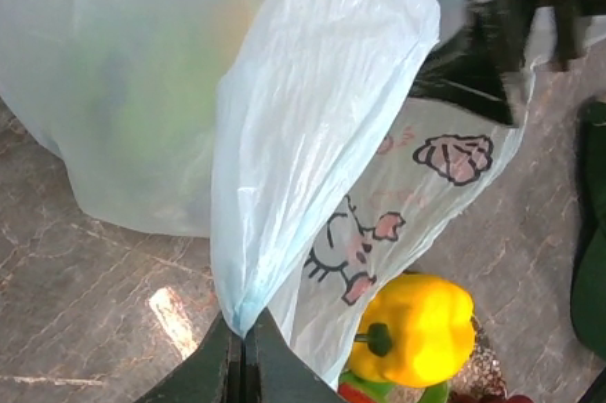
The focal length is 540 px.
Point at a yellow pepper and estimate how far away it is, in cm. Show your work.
Location: (416, 336)
Endpoints: (401, 384), (435, 277)
Apparent size = sqrt((435 - 401)**2 + (384 - 277)**2) = 112 px
Physical size ~ 7.0 cm
Depth = focal length * physical size / apparent size = 540 * 7.0 / 112 = 33.8 cm
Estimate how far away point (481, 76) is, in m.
0.290
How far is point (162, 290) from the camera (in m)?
0.324
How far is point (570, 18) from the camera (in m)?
0.254
